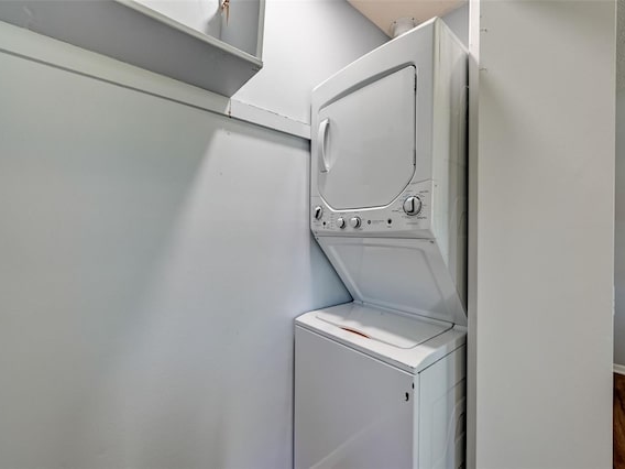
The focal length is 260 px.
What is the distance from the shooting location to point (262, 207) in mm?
1408

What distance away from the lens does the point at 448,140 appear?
40.7 inches

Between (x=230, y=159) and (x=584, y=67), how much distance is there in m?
1.36

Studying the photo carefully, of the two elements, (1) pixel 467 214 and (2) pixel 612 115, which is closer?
(2) pixel 612 115

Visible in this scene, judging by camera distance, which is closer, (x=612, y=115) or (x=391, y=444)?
(x=612, y=115)

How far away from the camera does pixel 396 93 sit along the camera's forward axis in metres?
1.10

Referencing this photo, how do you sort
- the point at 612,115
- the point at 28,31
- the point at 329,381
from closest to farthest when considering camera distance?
the point at 612,115, the point at 28,31, the point at 329,381

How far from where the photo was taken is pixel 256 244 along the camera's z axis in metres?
1.39

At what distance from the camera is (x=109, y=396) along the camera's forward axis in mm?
1029

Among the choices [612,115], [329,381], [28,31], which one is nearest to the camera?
[612,115]

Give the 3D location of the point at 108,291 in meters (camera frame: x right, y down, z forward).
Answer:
(-0.75, 0.21, 1.03)

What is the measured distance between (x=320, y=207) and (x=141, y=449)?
4.24 ft

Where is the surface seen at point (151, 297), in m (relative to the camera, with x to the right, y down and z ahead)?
(-0.65, 0.26, 1.12)

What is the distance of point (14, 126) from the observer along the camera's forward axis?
2.90 feet

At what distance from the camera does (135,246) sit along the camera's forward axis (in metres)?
1.08

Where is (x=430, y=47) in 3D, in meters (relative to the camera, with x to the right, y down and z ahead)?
(0.45, -0.71, 0.98)

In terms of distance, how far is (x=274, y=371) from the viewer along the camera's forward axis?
1464 mm

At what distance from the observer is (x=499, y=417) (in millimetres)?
962

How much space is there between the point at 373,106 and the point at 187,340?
1.33m

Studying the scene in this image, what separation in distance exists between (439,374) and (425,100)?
1.09 metres

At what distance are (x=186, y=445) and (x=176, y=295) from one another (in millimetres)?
670

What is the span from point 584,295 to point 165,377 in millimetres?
1572

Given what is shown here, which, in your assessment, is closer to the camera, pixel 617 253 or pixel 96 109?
pixel 617 253
